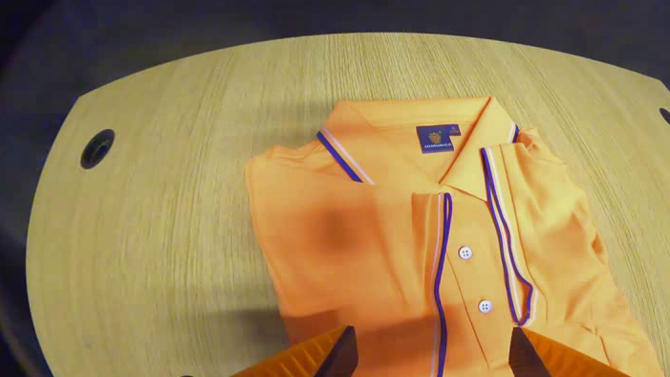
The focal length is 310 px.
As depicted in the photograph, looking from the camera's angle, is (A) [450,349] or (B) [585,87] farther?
(B) [585,87]

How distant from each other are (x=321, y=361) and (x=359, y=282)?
0.084 m

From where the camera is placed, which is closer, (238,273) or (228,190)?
(238,273)

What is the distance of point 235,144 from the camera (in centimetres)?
27.4

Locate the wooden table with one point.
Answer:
(157,243)

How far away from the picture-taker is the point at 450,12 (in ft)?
1.001

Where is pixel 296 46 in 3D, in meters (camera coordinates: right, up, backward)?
(-0.062, 0.200, -0.350)

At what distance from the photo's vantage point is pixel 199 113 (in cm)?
30.0

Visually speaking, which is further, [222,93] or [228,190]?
[222,93]

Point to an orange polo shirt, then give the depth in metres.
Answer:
(396,243), 0.204 metres

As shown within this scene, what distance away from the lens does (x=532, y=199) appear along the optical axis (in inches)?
7.77

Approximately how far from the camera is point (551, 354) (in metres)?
0.085

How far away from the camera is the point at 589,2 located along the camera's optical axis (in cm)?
22.6

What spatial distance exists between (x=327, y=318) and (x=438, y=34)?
0.401 metres

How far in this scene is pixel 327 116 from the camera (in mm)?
282

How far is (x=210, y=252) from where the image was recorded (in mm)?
221

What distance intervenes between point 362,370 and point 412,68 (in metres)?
0.332

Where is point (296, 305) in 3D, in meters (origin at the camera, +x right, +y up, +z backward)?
(-0.029, -0.084, -0.186)

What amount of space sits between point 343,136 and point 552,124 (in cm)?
23.1
